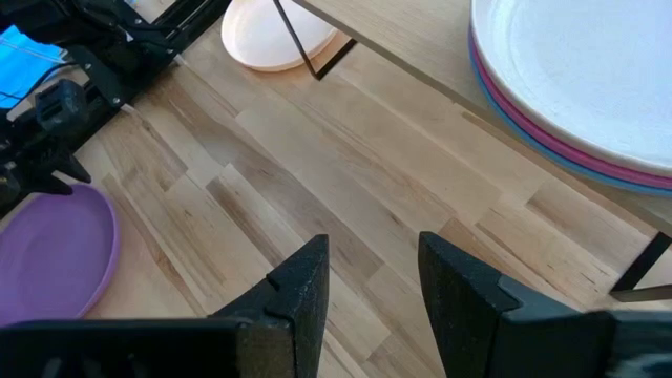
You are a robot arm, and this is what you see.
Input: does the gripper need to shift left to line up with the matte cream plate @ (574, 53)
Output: No
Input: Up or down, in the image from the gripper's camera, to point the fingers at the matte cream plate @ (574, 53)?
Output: up
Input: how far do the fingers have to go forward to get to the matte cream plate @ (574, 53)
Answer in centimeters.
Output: 11.3
